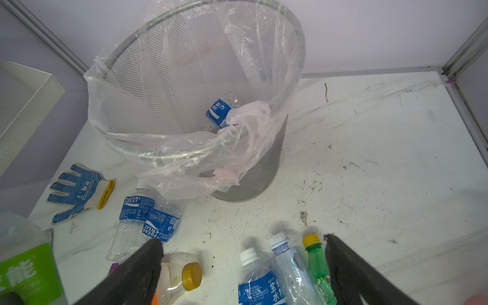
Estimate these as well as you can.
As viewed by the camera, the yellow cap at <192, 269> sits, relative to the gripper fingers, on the left.
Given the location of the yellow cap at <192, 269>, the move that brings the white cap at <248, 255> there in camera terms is 10.2 cm left, 2.3 cm down and 0.0 cm back.
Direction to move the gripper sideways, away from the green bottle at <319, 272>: left.
